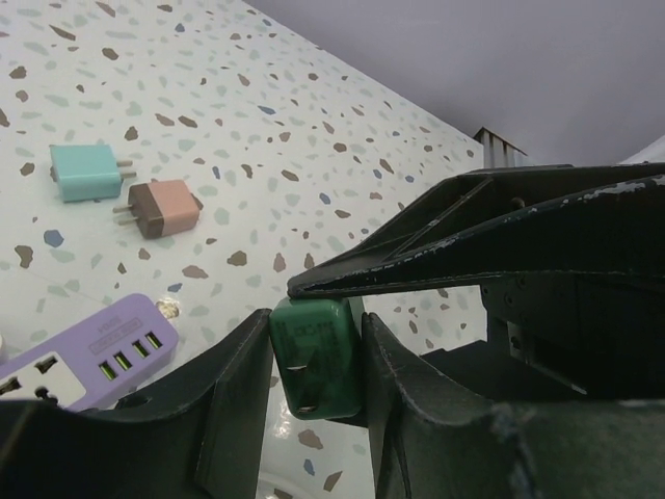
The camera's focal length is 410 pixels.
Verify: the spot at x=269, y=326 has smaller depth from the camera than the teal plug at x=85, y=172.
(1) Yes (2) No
1
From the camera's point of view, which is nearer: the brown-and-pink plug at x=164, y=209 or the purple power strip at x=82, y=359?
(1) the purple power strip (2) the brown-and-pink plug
1
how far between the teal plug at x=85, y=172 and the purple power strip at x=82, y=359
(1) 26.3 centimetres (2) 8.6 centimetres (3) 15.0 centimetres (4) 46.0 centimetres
3
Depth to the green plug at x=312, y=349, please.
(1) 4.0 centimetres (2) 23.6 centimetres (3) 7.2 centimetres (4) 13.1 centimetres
4
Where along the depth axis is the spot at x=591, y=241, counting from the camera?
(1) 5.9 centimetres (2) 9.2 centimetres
2
